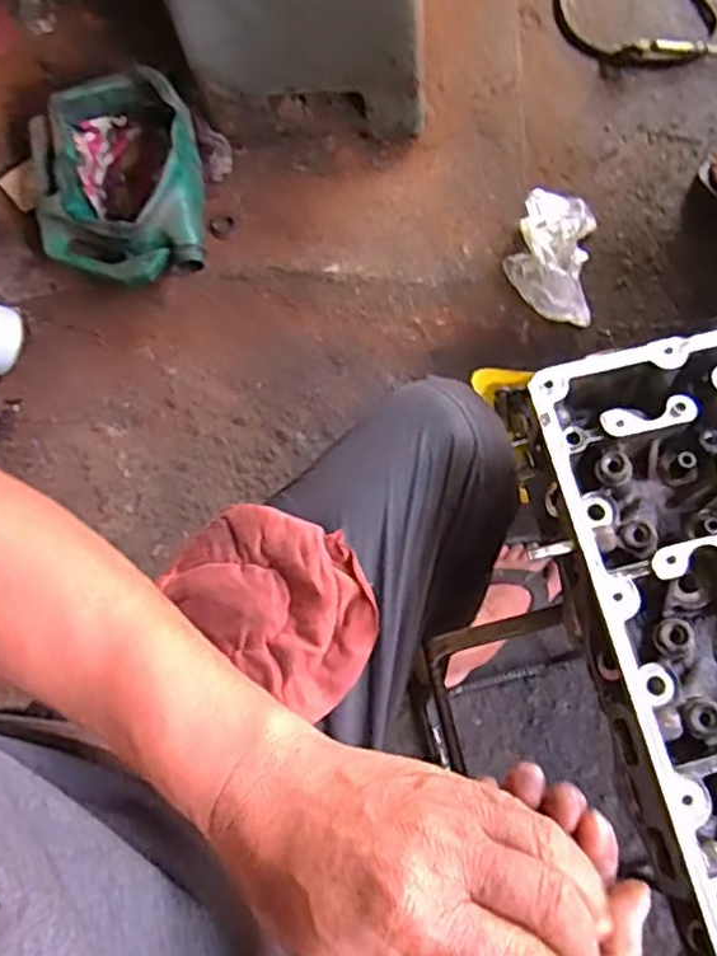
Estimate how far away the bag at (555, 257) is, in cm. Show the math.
Edge pixels: (549, 190), (549, 321)
Real span ~ 19.7 cm
Span in the image = 321 - 190 = 131 px
Focal length ~ 740 px
Depth = focal length * real span / span in the image = 740 * 19.7 / 131 = 111.3 cm
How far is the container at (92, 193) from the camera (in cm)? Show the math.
Edge pixels: (134, 66), (133, 284)
Real span ~ 31.0 cm
Span in the image = sqrt((134 - 133)**2 + (284 - 66)**2) = 218 px
Depth = focal length * real span / span in the image = 740 * 31.0 / 218 = 105.2 cm
